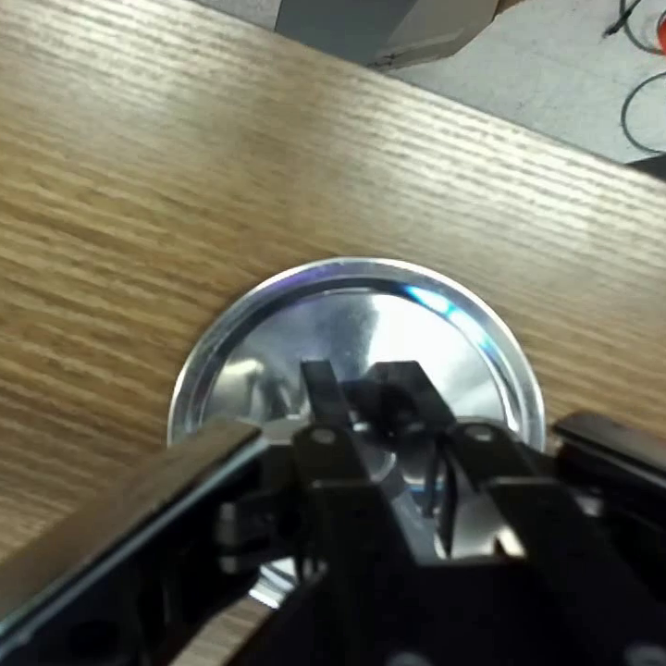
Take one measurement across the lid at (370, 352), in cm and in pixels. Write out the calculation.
True size: about 8.6 cm
Endpoints: (193, 350), (524, 355)
Size in the image = sqrt((524 - 193)^2 + (355 - 350)^2) = 331 px
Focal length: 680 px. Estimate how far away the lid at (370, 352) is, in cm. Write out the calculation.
Depth = focal length * true size / size in the image = 680 * 8.6 / 331 = 17.7 cm
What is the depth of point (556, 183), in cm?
17.5
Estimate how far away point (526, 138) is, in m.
0.173
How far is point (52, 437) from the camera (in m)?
0.179
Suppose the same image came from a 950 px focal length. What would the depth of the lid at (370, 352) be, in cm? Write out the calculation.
Depth = focal length * true size / size in the image = 950 * 8.6 / 331 = 24.7 cm
